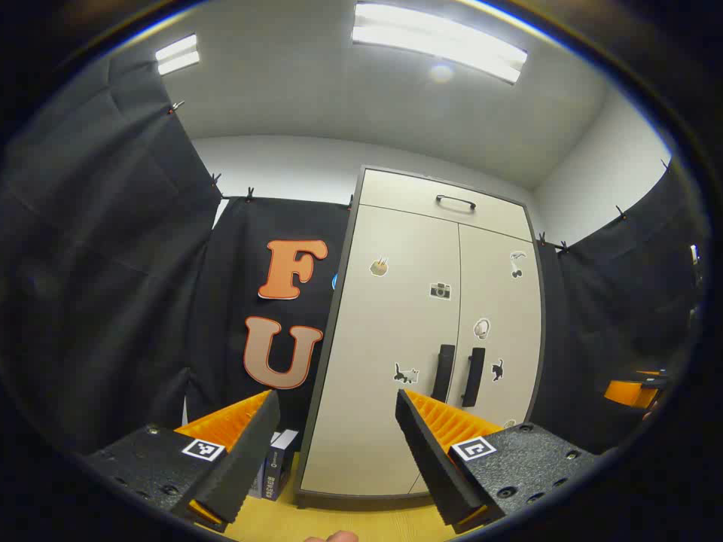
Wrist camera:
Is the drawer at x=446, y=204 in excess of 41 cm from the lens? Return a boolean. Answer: True
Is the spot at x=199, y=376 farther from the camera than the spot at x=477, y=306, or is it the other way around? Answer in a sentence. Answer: The spot at x=199, y=376, it's more distant.
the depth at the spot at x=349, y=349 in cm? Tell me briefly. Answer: 43.7 cm from the camera.
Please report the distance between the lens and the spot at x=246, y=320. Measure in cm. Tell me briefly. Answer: About 90.7 cm.
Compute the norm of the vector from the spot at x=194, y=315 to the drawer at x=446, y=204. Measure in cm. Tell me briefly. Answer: About 106.5 cm.
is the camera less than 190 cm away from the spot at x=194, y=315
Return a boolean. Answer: True
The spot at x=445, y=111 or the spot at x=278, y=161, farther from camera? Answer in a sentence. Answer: The spot at x=278, y=161 is further.
